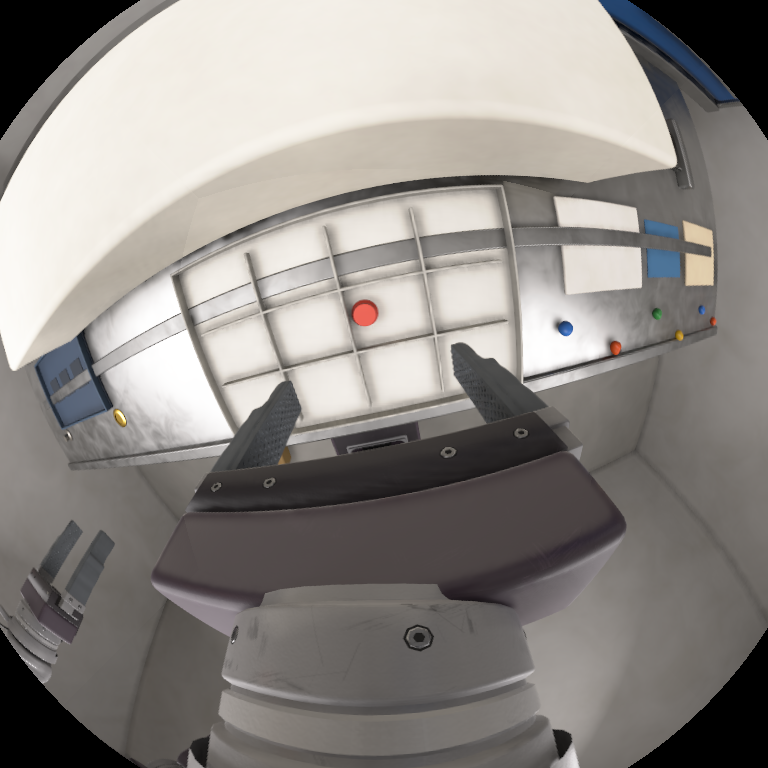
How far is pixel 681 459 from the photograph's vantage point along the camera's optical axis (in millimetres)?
1150

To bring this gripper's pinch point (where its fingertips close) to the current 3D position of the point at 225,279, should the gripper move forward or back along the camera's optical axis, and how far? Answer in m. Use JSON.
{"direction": "forward", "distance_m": 0.136}

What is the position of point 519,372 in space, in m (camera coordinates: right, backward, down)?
(0.210, -0.390, -0.018)

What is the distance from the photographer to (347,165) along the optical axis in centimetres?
18.0

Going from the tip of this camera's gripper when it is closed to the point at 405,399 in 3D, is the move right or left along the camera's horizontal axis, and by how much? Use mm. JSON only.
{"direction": "right", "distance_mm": 40}

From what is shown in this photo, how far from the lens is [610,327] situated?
1.256 feet

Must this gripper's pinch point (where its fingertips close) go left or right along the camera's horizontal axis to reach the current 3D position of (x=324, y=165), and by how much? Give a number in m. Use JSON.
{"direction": "left", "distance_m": 0.040}

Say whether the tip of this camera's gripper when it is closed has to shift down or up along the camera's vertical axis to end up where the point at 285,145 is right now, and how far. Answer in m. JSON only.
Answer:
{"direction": "up", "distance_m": 0.146}

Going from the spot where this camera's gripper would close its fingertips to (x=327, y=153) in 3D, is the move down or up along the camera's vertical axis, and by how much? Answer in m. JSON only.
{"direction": "up", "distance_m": 0.164}

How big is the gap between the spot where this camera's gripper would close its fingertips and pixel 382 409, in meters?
0.24

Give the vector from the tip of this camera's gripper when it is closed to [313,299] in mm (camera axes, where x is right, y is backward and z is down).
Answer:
(-86, -158, -108)

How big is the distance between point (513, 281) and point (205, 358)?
18.58 inches

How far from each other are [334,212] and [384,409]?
0.29 m

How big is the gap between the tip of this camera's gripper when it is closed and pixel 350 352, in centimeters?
18.8

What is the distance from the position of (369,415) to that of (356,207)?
0.29 metres

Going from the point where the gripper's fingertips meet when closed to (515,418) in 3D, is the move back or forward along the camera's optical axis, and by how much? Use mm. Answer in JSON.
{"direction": "back", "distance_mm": 113}

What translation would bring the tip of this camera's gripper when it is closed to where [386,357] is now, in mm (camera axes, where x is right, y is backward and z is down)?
(11, -198, -33)

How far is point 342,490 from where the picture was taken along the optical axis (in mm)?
63

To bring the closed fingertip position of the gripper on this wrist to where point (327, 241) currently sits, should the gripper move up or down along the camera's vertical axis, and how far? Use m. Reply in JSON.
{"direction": "up", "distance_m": 0.171}

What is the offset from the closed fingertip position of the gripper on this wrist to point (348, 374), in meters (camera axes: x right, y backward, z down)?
(-0.043, -0.206, -0.010)
